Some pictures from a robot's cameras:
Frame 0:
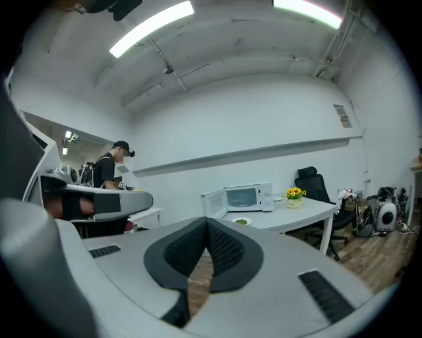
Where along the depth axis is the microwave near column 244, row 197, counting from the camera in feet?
3.0 ft
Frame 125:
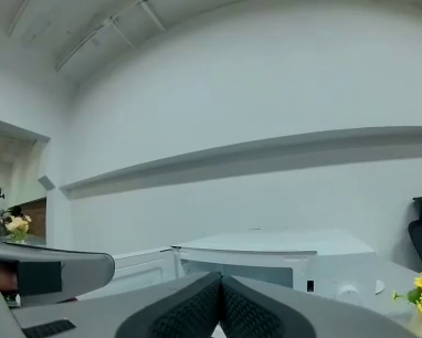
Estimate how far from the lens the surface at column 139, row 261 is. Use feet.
1.0 ft
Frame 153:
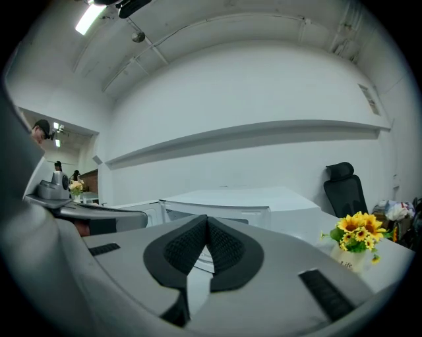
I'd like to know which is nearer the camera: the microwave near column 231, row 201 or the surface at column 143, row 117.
the microwave near column 231, row 201
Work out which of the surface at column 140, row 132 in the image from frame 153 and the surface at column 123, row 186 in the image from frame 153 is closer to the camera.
the surface at column 140, row 132 in the image from frame 153
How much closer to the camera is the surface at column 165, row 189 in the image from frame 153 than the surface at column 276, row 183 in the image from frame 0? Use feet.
1.0 ft
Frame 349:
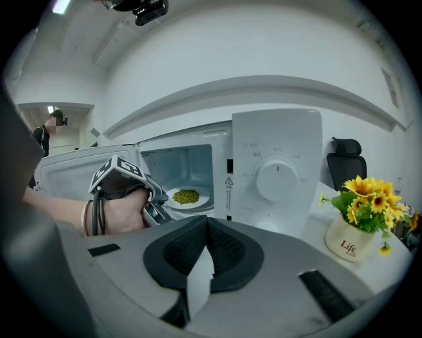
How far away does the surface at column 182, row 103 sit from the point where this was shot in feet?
2.9 ft
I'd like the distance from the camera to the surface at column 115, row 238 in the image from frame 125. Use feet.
4.4 ft
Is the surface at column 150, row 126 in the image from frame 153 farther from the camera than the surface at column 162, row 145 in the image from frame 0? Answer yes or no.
no
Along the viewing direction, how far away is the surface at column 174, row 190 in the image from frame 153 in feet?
3.5 ft
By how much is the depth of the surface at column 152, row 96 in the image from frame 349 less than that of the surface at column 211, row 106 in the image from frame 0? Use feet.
2.8 ft
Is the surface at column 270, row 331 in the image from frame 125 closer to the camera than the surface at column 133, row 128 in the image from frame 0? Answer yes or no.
yes
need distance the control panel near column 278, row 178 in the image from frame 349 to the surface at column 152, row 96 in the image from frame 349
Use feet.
4.0 ft
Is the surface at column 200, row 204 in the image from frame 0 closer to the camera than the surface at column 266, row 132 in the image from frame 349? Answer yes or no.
no
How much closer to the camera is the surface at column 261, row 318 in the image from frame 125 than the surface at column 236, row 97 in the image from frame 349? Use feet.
2.2 ft
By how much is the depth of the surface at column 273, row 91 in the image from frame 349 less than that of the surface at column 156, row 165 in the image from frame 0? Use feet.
4.0 ft
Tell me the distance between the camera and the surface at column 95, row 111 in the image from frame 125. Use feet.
5.5 ft
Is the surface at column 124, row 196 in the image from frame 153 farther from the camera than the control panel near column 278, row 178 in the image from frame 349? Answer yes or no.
yes
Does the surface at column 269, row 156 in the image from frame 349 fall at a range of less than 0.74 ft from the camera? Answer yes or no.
yes
